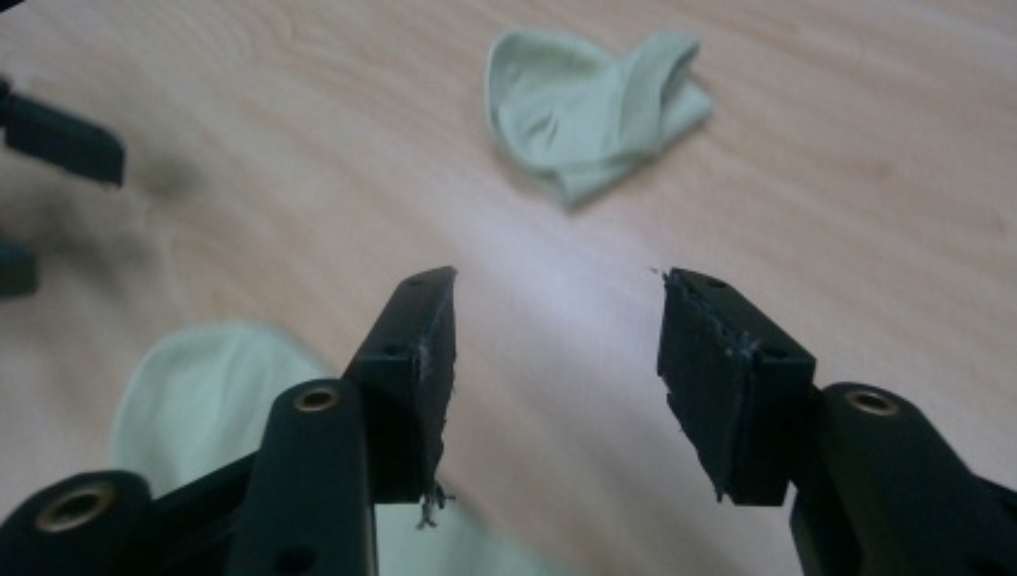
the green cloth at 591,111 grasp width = 10 cm
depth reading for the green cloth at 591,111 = 23 cm
